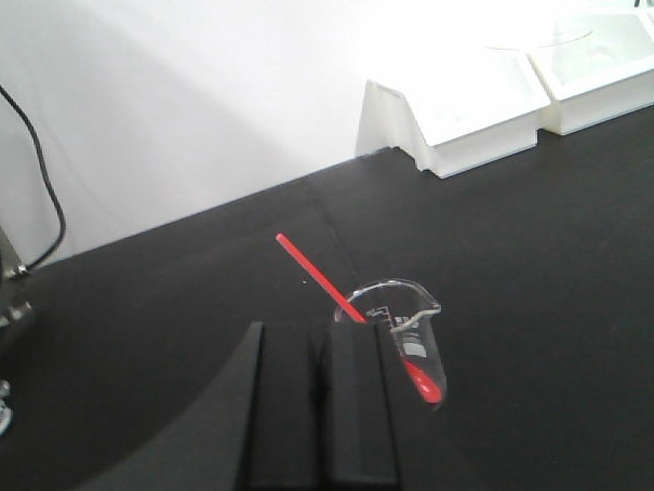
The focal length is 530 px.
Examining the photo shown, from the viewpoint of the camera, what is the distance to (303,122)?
81.1cm

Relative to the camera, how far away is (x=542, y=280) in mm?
425

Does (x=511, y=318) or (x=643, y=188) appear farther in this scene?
(x=643, y=188)

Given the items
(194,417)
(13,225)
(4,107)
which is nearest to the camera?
(194,417)

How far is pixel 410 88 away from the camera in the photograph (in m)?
0.656

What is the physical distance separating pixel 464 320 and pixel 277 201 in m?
0.414

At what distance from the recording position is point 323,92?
31.49 inches

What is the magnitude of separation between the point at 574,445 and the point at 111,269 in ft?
1.962

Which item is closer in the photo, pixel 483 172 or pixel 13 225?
pixel 483 172

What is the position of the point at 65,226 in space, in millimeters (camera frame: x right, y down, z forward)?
(-360, -26, 737)

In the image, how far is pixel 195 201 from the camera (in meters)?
0.825

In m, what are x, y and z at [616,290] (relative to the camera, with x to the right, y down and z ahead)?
(0.208, 0.032, 0.389)

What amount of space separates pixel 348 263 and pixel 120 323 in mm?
250

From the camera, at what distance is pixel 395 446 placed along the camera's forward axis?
0.255 feet

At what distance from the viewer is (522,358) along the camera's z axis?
356 mm

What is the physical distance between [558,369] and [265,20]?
0.613 meters

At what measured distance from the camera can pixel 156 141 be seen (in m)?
0.780

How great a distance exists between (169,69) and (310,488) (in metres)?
0.763

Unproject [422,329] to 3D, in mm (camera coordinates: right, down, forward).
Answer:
(58, 51, 327)

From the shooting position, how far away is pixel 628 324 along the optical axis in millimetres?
356

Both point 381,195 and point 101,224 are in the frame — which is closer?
point 381,195

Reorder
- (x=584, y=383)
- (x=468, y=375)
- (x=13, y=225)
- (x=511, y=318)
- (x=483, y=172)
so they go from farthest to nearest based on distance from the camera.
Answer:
1. (x=13, y=225)
2. (x=483, y=172)
3. (x=511, y=318)
4. (x=468, y=375)
5. (x=584, y=383)

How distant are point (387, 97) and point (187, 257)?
1.142 feet
